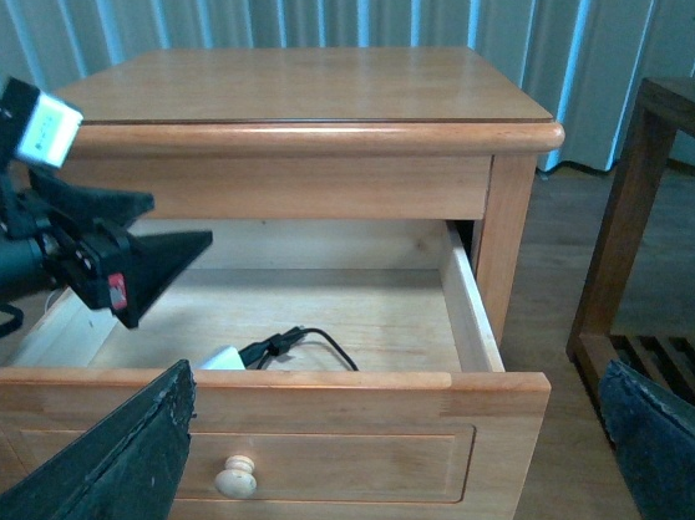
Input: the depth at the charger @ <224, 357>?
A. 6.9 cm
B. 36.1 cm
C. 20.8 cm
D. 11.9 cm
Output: B. 36.1 cm
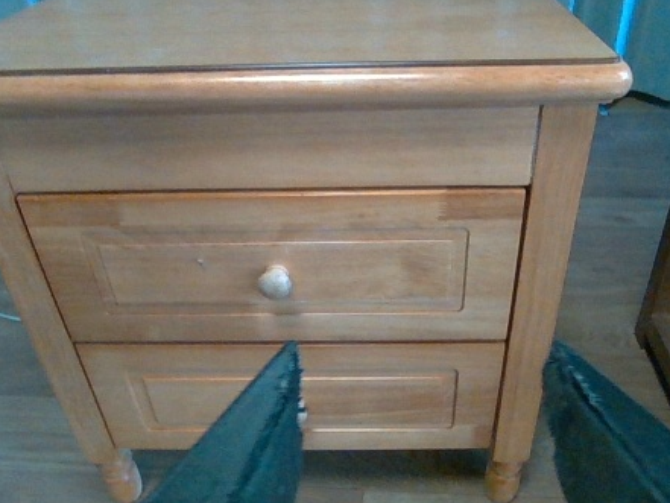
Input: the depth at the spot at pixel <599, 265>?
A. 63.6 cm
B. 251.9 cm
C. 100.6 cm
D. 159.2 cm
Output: C. 100.6 cm
